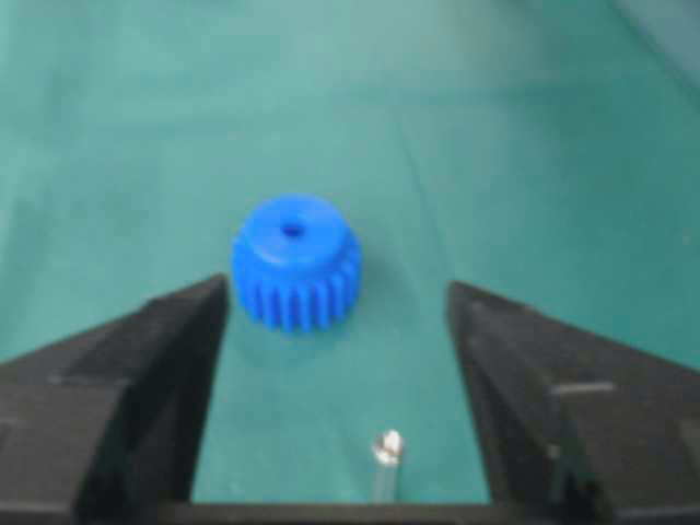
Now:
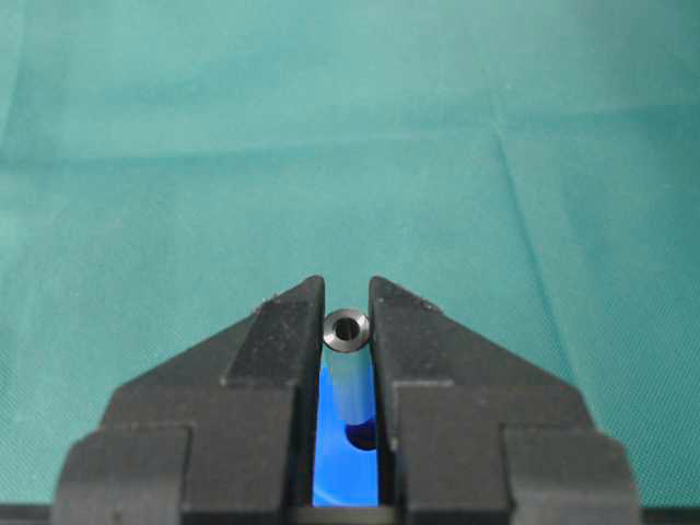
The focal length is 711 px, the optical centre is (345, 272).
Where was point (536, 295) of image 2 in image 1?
[416, 190]
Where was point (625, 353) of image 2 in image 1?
[475, 219]
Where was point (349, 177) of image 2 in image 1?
[288, 127]
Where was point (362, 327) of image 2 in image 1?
moved
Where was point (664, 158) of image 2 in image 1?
[508, 113]
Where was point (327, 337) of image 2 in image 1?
moved
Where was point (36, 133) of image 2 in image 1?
[63, 106]
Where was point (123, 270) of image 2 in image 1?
[128, 182]
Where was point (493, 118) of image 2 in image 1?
[391, 93]
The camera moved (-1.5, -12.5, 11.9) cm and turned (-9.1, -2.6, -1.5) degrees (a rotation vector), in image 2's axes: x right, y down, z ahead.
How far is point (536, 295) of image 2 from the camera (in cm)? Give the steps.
Same point in image 1: (416, 190)
Lens distortion: small
Without the rotation = (416, 190) rotated by (9.1, 2.6, 1.5) degrees = (455, 74)
Shift in y = 74 - 295 = -221 px
Pixels from centre = 74 - 272 = -198 px
Depth = (focal length * move down - pixels from centre * move ahead) / shift = (711 * (-12.5) - (-198) * 11.9) / (-221) = (-8887.5 - (-2356.2)) / (-221) = -6531.3 / (-221) = 29.6 cm
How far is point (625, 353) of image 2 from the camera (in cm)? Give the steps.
Same point in image 1: (475, 219)
Lens distortion: small
Without the rotation = (475, 219) rotated by (9.1, 2.6, 1.5) degrees = (515, 106)
Shift in y = 106 - 353 = -247 px
Pixels from centre = 106 - 272 = -166 px
Depth = (focal length * move down - pixels from centre * move ahead) / shift = (711 * (-12.5) - (-166) * 11.9) / (-247) = (-8887.5 - (-1975.4)) / (-247) = -6912.1 / (-247) = 28.0 cm
